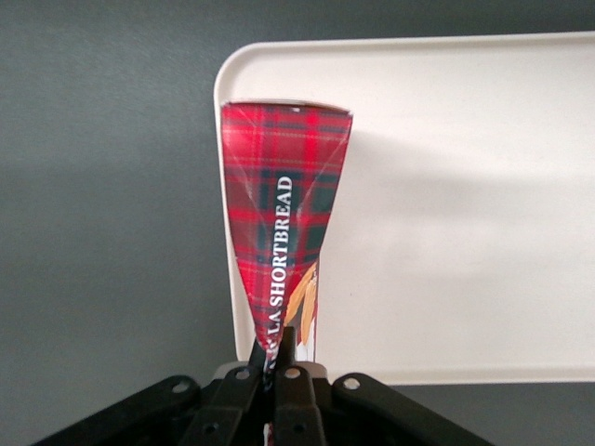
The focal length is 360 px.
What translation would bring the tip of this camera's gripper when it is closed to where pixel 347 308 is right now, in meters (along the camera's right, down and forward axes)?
(0.050, 0.013, 0.129)

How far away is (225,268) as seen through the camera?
0.289 m

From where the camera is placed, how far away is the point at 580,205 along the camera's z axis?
26.7 centimetres

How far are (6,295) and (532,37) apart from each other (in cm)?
44.2

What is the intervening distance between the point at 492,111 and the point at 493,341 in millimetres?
185

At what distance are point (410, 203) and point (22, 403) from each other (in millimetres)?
383

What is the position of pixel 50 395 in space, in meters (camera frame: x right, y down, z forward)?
(-0.226, 0.151, 0.324)

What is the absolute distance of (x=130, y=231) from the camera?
0.925 feet

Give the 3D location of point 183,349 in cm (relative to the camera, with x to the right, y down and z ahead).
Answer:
(-10.0, 10.5, 30.9)

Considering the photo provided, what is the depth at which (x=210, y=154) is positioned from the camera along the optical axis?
0.869 ft

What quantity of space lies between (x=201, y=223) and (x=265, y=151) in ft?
0.599

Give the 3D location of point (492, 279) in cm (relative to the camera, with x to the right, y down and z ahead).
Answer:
(15.2, 4.1, 28.4)

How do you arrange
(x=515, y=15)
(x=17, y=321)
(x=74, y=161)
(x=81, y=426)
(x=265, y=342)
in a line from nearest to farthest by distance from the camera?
1. (x=81, y=426)
2. (x=265, y=342)
3. (x=515, y=15)
4. (x=74, y=161)
5. (x=17, y=321)

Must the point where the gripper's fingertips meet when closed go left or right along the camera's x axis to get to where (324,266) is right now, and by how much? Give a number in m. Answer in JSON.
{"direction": "right", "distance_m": 0.032}

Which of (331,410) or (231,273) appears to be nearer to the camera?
(331,410)

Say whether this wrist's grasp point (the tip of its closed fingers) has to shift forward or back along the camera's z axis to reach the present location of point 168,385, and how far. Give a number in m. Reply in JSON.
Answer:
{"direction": "back", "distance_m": 0.055}

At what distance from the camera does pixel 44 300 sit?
0.299 metres

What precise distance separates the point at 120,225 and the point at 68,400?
179 millimetres

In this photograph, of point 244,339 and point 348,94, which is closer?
point 348,94

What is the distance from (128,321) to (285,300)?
0.236 meters

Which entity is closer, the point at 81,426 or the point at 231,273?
the point at 81,426

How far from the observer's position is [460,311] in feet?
0.957

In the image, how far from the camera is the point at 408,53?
0.242 m

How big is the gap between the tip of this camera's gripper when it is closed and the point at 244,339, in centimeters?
14.5

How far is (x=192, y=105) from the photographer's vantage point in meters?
0.256

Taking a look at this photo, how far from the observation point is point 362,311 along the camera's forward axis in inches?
11.53

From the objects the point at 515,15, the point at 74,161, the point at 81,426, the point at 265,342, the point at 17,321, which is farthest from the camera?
the point at 17,321
